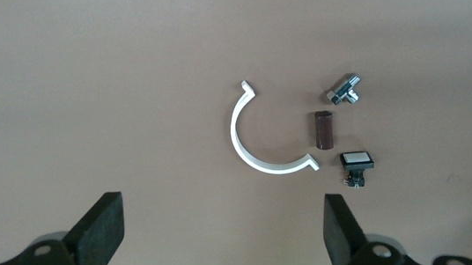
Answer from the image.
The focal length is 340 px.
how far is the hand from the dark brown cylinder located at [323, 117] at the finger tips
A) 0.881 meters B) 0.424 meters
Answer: B) 0.424 meters
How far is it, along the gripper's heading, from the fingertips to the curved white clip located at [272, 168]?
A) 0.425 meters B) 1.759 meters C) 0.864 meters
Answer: A) 0.425 meters
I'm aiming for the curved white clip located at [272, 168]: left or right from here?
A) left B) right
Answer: B) right
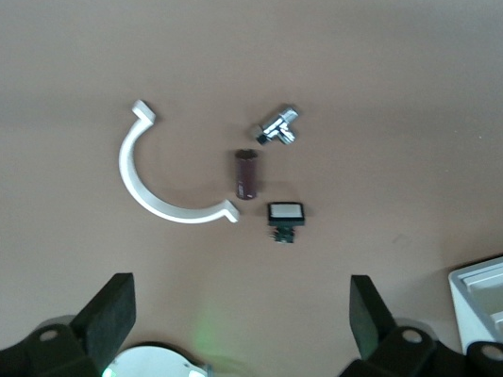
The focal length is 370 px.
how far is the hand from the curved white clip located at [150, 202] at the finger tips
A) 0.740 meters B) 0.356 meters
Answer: B) 0.356 meters
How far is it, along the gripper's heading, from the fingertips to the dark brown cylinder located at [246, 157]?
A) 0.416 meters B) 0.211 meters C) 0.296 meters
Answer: C) 0.296 meters
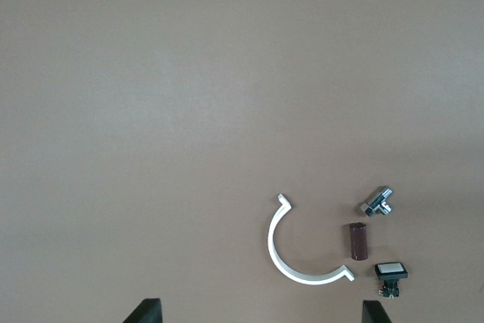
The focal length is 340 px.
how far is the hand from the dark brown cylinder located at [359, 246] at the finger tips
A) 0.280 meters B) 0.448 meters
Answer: B) 0.448 meters
